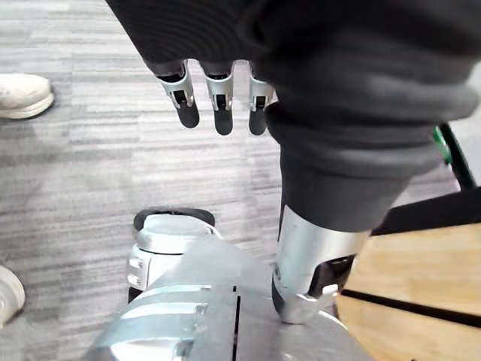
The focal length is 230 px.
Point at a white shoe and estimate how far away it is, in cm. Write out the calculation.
Position in the image: (25, 93)
Edges: (27, 74), (27, 117)
Size in the image = 117 - 74 = 43 px
Actual size ≈ 11.6 cm
Depth = focal length · actual size / size in the image = 230 · 11.6 / 43 = 62.0 cm
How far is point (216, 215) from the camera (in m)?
0.616
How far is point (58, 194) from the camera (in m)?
0.564
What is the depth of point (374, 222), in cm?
6.8
